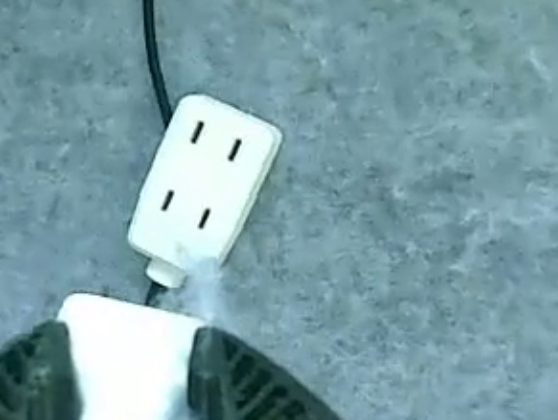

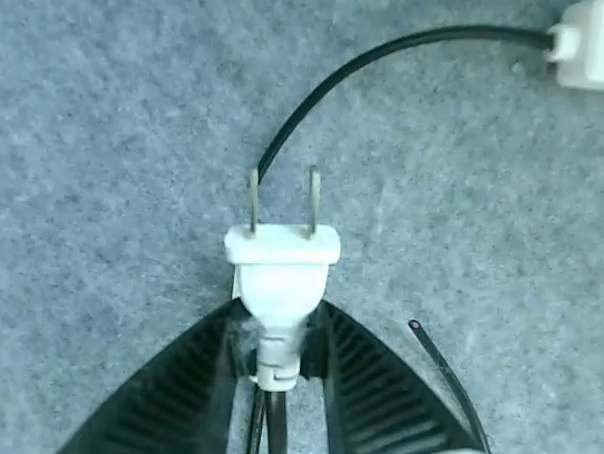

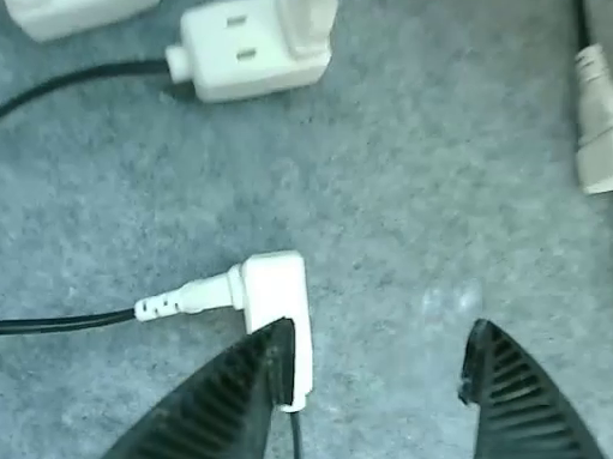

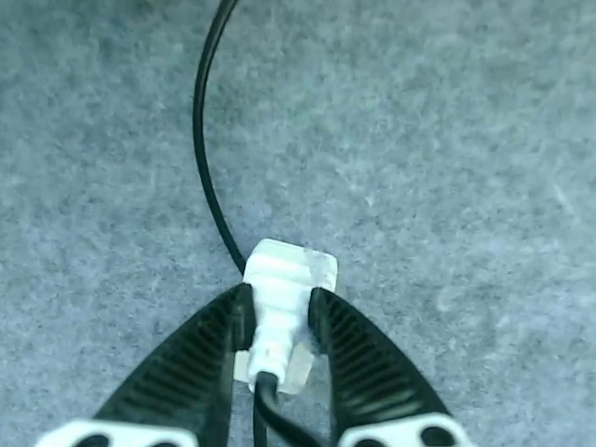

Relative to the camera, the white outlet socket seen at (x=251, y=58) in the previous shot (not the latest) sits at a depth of 195 millimetres.
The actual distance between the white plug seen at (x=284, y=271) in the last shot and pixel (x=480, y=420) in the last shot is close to 96 millimetres.
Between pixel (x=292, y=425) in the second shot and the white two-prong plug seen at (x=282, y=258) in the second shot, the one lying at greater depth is pixel (x=292, y=425) in the second shot.
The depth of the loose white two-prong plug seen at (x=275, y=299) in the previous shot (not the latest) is 191 millimetres.
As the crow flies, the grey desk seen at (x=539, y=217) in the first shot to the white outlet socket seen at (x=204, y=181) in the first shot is 93 millimetres.
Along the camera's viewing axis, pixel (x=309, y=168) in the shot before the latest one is 216 millimetres out.
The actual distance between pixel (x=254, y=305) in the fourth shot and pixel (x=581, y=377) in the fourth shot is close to 119 millimetres.
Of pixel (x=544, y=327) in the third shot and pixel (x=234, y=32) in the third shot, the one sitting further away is pixel (x=544, y=327) in the third shot.
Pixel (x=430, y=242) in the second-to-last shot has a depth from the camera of 220 millimetres.
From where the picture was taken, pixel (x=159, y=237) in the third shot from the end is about 192 millimetres away.
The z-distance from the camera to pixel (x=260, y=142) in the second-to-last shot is 214 millimetres.
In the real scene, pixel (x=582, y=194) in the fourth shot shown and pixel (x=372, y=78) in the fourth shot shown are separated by 75 millimetres, point to point.
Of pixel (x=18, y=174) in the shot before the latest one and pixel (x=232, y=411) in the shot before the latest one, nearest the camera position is pixel (x=232, y=411) in the shot before the latest one.
